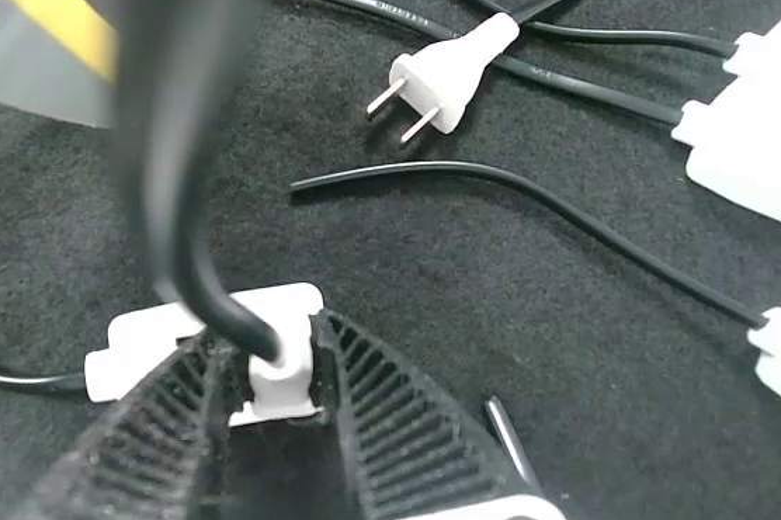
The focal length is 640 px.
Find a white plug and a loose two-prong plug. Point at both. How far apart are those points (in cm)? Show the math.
White plug: pixel (281, 315), depth: about 13.0 cm
Loose two-prong plug: pixel (448, 76), depth: about 17.2 cm
Offset in the image plane: about 7.3 cm
Depth offset = 17.2 - 13.0 = 4.2 cm
Distance = sqrt(offset in the image plane^2 + depth offset^2) = sqrt(7.3^2 + 4.2^2) = 8.4 cm
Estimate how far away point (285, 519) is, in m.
0.15
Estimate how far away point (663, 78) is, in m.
0.19
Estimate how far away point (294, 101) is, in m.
0.18
